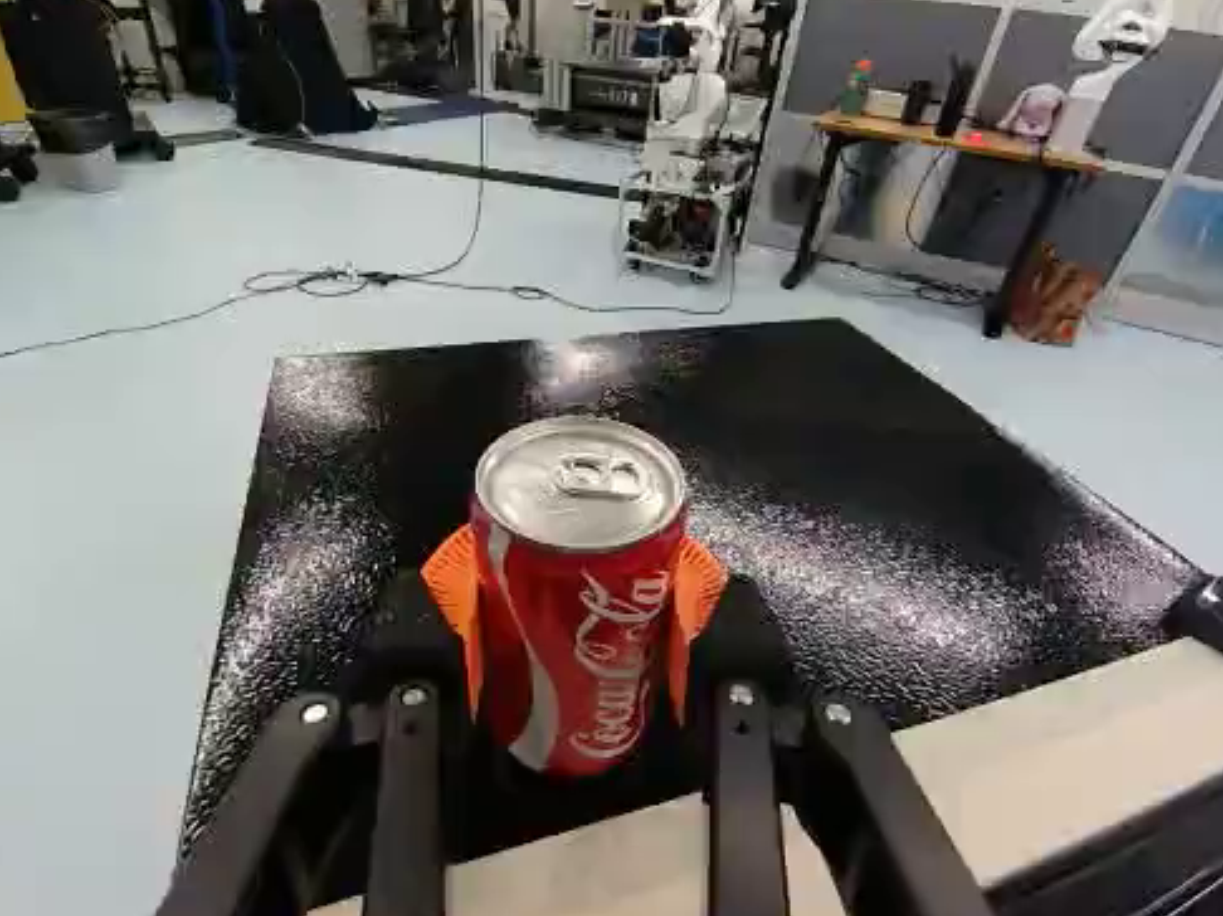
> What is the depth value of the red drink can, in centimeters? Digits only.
16.4
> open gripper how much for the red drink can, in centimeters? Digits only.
5.2
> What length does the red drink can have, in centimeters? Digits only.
11.5
